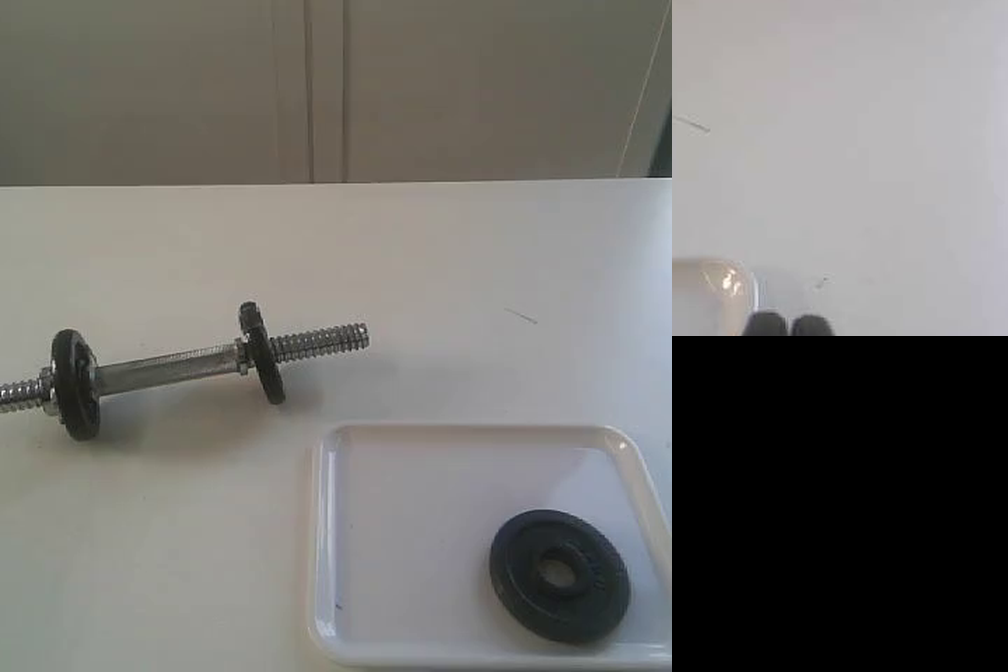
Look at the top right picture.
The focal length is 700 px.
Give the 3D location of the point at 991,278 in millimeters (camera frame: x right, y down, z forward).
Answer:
(75, 55, 356)

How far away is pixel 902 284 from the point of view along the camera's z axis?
0.356 m

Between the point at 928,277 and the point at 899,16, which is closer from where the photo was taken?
the point at 928,277

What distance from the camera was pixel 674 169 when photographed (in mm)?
450

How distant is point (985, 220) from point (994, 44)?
0.718 feet

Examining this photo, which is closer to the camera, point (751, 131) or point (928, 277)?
point (928, 277)

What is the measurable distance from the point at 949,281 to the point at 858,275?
0.149ft

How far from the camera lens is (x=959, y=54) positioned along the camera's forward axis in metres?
0.556

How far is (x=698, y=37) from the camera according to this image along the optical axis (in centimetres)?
61.7

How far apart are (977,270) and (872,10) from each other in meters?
0.341

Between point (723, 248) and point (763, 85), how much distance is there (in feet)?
0.611

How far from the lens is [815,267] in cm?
36.9

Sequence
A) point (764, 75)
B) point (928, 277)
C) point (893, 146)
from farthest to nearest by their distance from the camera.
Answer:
point (764, 75)
point (893, 146)
point (928, 277)

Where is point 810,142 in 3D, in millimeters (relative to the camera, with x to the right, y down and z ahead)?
(-20, -17, 467)

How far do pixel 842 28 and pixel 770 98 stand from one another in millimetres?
127

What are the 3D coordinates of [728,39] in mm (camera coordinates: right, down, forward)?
(-99, -114, 610)

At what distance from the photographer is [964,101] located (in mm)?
498

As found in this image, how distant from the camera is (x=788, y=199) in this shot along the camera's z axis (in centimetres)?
41.9

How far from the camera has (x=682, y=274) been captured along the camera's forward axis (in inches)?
14.42

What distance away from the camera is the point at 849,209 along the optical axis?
0.407m

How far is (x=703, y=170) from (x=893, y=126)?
0.431 feet

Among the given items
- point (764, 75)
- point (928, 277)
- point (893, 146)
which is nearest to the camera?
point (928, 277)
